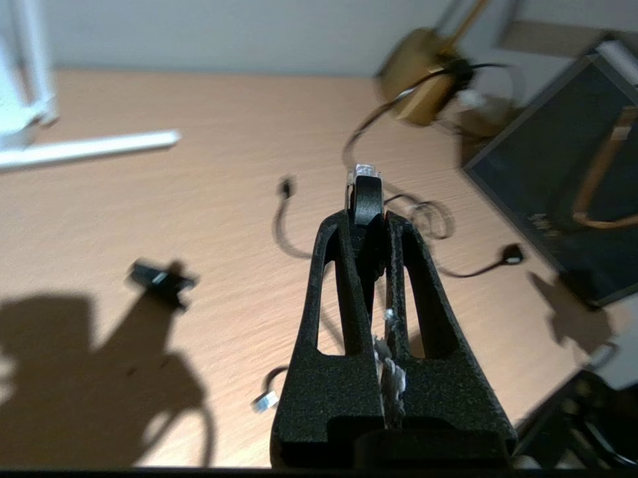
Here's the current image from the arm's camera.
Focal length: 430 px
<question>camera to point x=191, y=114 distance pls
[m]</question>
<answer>0.587</answer>
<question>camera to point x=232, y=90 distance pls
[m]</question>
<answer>0.639</answer>
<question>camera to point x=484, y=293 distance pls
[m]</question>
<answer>0.624</answer>
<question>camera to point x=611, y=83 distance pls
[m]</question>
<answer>0.548</answer>
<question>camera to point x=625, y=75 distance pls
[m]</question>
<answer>0.537</answer>
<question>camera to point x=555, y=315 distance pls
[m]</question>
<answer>0.656</answer>
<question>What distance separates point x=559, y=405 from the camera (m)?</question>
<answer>0.507</answer>
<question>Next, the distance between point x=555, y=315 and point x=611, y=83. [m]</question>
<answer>0.336</answer>
